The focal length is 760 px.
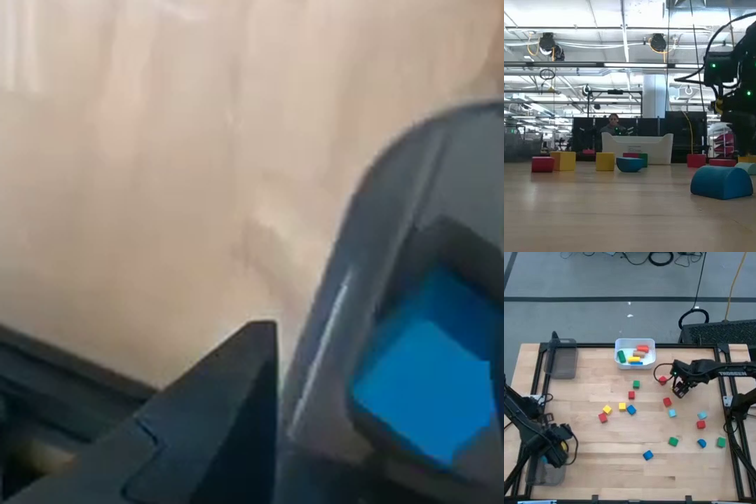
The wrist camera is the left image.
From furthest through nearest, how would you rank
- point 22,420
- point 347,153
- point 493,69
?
1. point 22,420
2. point 347,153
3. point 493,69

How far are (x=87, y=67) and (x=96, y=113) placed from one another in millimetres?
13

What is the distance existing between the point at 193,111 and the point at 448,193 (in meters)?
0.07

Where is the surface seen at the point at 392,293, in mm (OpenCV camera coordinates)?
(39, 11, 207)

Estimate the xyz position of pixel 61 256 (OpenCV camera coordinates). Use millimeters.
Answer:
(-58, 1, 240)

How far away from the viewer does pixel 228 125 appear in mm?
204

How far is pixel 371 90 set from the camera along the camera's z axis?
0.617ft

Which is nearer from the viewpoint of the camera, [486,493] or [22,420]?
[486,493]

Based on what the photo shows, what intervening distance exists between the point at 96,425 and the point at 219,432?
0.563ft

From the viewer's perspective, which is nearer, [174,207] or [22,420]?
[174,207]

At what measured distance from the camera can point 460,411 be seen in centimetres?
18.0

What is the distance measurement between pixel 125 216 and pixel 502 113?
4.35 inches

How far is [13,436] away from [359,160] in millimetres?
145

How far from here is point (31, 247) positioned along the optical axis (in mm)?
242

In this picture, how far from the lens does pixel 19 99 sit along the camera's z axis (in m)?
0.22

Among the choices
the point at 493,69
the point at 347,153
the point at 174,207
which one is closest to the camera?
the point at 493,69

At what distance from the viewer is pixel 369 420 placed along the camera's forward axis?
22.6 centimetres

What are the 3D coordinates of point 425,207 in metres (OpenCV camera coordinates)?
(0.045, -0.012, 0.196)

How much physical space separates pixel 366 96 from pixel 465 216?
0.04 meters

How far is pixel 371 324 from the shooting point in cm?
21.2

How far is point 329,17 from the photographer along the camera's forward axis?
18.4cm

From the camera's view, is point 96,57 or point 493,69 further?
point 96,57

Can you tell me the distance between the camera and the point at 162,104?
0.682 feet
